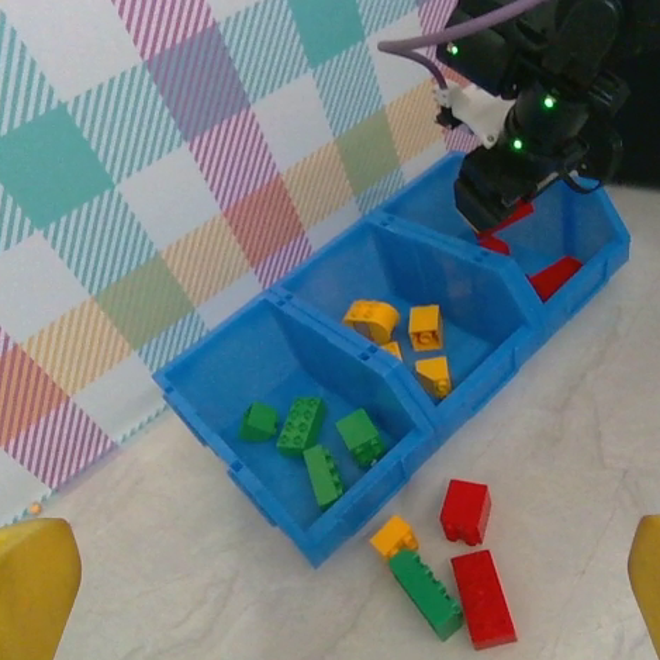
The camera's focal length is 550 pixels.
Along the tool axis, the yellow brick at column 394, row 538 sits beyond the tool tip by 0.263 meters.
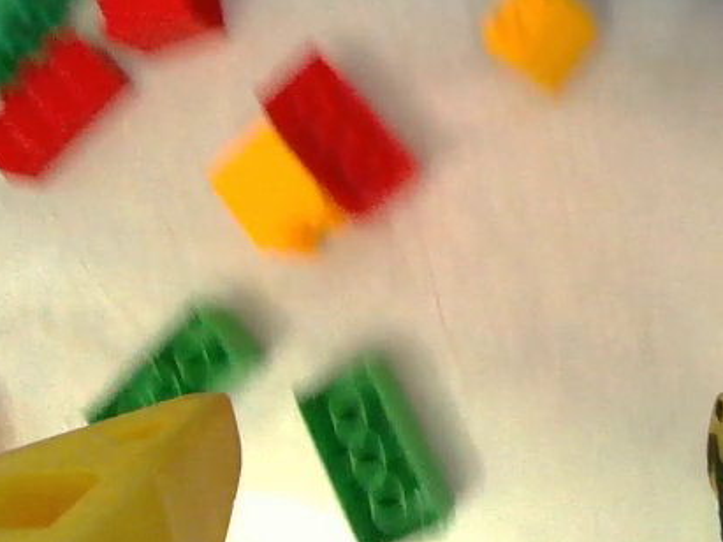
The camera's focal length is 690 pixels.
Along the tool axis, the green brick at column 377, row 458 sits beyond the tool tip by 0.107 meters.
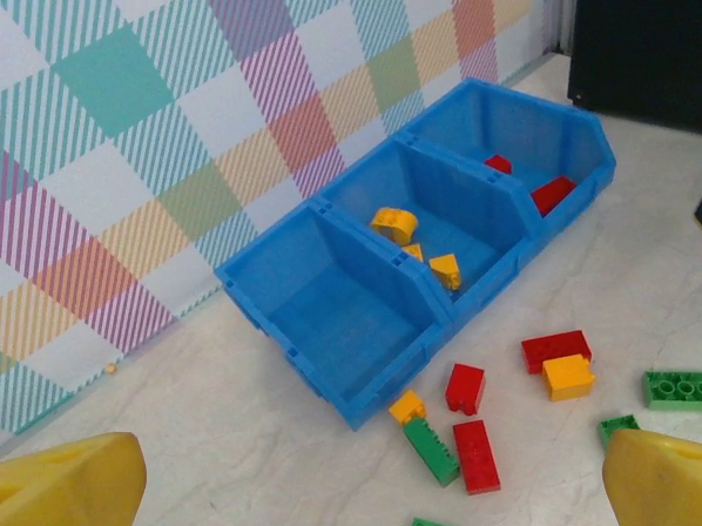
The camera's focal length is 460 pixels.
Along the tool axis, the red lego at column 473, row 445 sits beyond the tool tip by 0.263 meters.
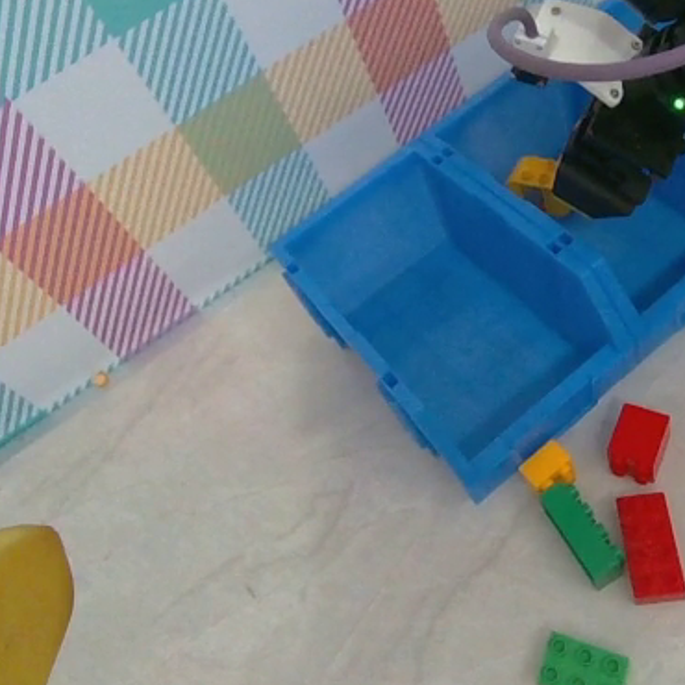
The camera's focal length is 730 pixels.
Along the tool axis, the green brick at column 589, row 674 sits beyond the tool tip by 0.213 meters.
